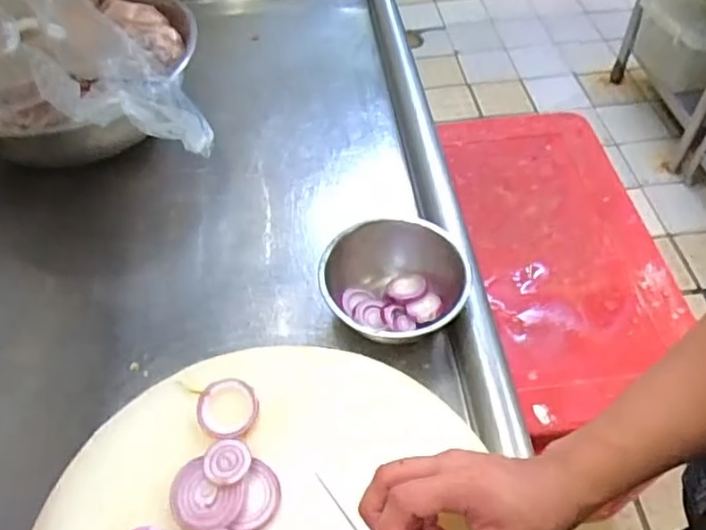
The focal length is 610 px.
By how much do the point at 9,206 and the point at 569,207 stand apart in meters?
0.883

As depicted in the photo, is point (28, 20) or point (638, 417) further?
point (28, 20)

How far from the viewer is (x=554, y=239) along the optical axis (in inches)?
41.37

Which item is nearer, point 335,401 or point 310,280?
point 335,401

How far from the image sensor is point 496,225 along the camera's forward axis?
108.3 cm

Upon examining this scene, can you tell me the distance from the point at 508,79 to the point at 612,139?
0.442 m

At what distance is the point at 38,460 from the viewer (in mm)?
578

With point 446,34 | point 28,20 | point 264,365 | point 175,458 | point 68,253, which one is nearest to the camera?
point 175,458

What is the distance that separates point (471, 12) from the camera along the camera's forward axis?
2.293m

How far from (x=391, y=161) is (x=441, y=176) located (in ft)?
0.227

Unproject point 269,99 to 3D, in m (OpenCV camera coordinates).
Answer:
(-0.121, -0.239, 0.878)

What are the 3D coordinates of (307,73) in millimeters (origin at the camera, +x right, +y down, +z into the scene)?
(-69, -292, 927)

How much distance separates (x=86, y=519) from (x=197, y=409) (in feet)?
0.366

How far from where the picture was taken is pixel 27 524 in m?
0.553

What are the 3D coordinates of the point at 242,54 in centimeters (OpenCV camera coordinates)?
(-17.1, -32.5, 94.2)

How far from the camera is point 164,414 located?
500 mm

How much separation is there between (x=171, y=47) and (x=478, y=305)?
52.4 centimetres

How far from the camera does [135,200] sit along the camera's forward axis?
779 millimetres

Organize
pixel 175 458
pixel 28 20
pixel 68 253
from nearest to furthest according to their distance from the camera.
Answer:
pixel 175 458 < pixel 28 20 < pixel 68 253

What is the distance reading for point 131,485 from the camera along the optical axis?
1.539ft

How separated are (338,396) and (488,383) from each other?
15.2cm

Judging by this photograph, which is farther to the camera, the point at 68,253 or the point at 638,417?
the point at 68,253

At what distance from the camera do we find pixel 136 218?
76.7 cm
